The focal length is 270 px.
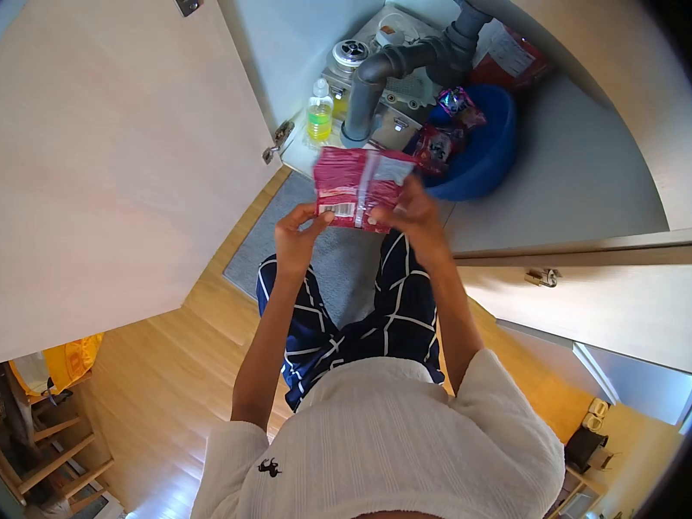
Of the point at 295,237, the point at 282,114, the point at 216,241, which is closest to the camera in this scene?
the point at 295,237

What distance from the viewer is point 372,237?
0.78 m

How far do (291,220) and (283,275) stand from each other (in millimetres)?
79

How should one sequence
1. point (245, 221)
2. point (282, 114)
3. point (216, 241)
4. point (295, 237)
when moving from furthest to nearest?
point (245, 221) → point (216, 241) → point (282, 114) → point (295, 237)

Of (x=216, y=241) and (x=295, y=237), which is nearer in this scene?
(x=295, y=237)

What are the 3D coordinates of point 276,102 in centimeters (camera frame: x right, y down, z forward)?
(-13.0, -30.9, 44.5)

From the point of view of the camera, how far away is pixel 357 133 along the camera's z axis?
0.49 meters

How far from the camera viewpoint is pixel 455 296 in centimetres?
33.1

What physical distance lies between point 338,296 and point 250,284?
0.27 meters

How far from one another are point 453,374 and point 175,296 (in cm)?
60.7

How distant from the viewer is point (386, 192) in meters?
0.34

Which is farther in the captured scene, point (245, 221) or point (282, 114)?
point (245, 221)

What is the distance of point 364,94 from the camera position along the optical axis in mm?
348

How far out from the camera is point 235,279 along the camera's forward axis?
759mm

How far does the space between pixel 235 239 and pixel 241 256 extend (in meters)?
0.06

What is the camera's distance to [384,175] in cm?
30.2

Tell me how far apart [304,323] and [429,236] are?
0.33 m

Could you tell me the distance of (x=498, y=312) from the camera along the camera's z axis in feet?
2.18

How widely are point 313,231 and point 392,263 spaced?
0.26 m

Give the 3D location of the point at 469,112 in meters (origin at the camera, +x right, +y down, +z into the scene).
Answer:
(0.334, -0.378, 0.564)

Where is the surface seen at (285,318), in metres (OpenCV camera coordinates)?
(-0.083, 0.082, 0.356)

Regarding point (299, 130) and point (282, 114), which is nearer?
point (282, 114)

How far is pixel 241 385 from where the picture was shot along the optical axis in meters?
0.33
